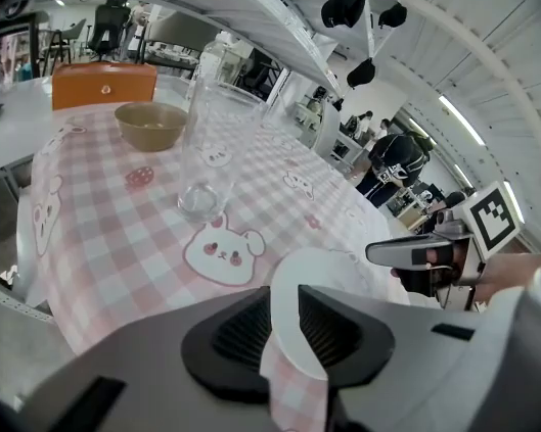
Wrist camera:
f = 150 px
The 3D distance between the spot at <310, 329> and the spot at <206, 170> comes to 5.6 in.
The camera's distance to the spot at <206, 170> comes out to 4.8 in.
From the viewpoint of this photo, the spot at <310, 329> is 3.4 in away.
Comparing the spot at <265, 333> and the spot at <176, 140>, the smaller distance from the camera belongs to the spot at <265, 333>.
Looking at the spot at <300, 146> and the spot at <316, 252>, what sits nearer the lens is the spot at <316, 252>.
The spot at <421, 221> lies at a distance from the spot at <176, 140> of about 188.5 in.
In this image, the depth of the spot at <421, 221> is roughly 113.6 in.
